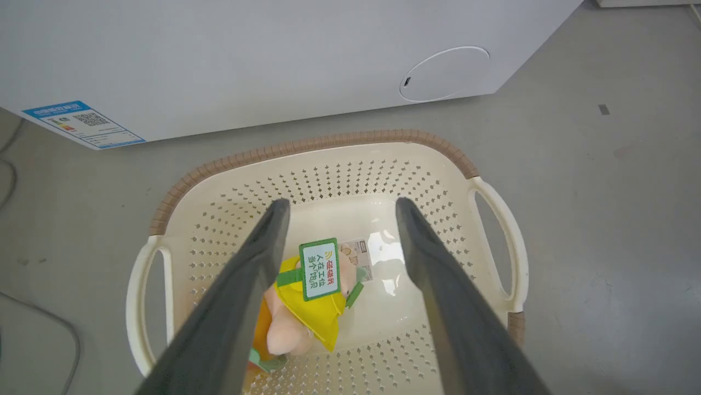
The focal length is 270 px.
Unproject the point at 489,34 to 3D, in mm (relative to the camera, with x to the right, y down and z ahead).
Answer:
(151, -168, 282)

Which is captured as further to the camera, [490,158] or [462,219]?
[490,158]

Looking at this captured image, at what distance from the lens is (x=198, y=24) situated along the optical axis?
0.709 ft

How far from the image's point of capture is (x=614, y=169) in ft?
1.393

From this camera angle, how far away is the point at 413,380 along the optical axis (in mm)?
259

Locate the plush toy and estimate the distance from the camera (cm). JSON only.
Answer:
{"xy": [306, 308], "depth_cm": 24.9}

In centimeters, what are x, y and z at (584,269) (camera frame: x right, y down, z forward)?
(34.3, 11.4, 38.0)

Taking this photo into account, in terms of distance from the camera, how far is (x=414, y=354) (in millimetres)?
293

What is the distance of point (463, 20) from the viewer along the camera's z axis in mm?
256

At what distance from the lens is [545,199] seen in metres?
0.406

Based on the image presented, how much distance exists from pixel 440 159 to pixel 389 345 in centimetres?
22.7

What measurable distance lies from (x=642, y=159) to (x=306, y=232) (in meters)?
0.570

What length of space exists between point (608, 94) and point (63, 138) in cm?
93.3

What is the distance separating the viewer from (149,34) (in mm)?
216

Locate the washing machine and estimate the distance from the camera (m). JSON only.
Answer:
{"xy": [219, 55], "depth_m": 0.251}

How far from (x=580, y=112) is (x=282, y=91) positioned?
49.6 centimetres

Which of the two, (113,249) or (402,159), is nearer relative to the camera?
(402,159)

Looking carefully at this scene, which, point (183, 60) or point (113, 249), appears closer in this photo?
point (183, 60)

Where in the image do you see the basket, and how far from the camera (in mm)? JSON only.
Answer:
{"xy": [328, 144], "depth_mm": 252}

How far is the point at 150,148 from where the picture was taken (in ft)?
1.338
